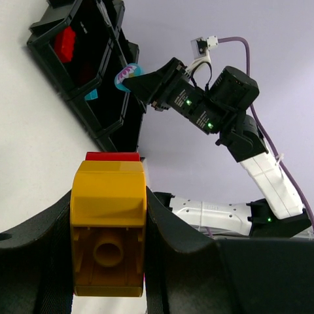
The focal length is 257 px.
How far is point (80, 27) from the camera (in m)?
0.528
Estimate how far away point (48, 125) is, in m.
0.459
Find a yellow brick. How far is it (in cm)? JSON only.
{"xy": [108, 229], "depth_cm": 10.7}
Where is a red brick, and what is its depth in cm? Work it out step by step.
Pixel: (112, 156)
Endpoints: (86, 156), (139, 157)
Size in the image = √((139 − 86)² + (157 − 156)²) = 53 px
Actual size ≈ 3.0 cm
Distance from the camera = focal length × actual size / size in the image = 257 × 3.0 / 53 = 14.5 cm
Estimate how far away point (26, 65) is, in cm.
41.1
